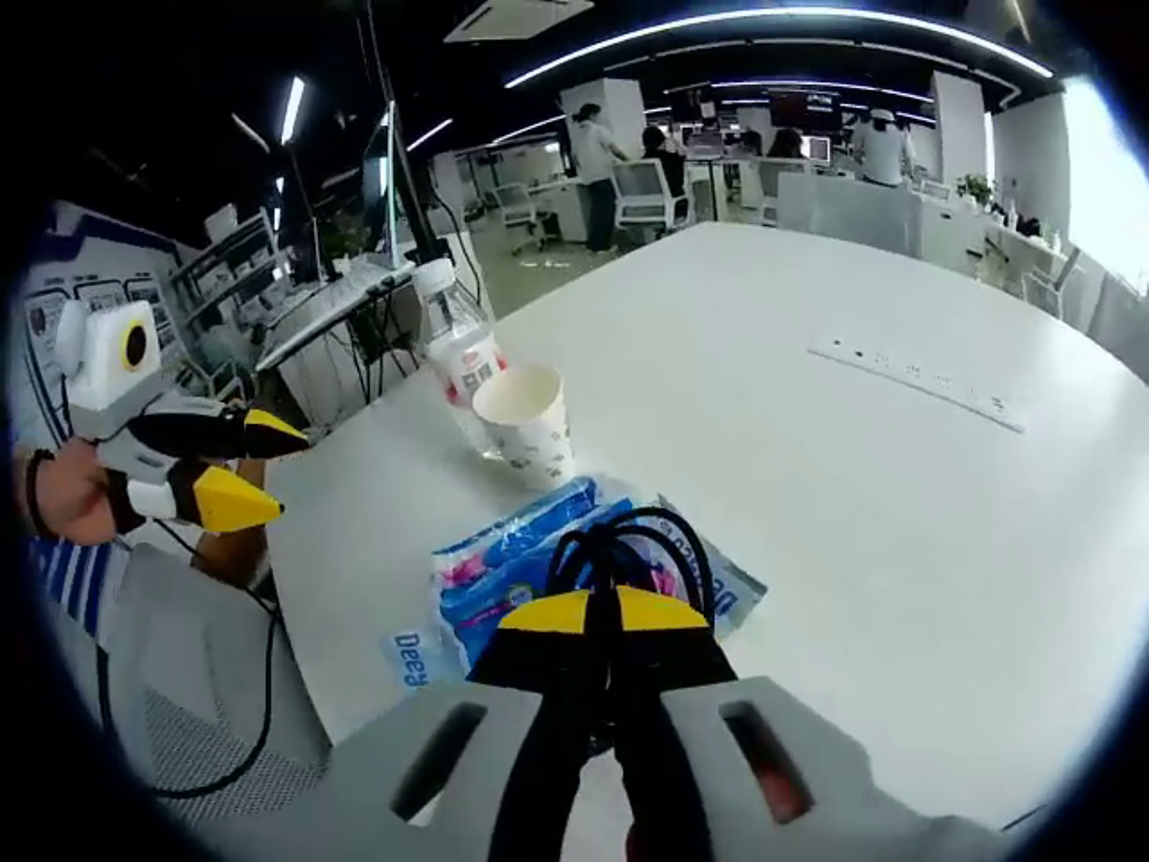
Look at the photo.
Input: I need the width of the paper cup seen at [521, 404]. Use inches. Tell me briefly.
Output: The paper cup seen at [521, 404] is roughly 2.0 in across.
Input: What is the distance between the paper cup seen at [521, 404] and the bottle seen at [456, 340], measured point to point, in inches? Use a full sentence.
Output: Taking depth into account, the paper cup seen at [521, 404] and the bottle seen at [456, 340] are 2.7 in apart.
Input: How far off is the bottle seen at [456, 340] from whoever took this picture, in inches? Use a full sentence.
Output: The bottle seen at [456, 340] is at a depth of 10.3 in.
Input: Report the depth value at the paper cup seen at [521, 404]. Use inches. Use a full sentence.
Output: In this image, the depth of the paper cup seen at [521, 404] is roughly 11.0 in.
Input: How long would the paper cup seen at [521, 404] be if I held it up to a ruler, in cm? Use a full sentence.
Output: The maximum extent of the paper cup seen at [521, 404] is roughly 9.5 cm.
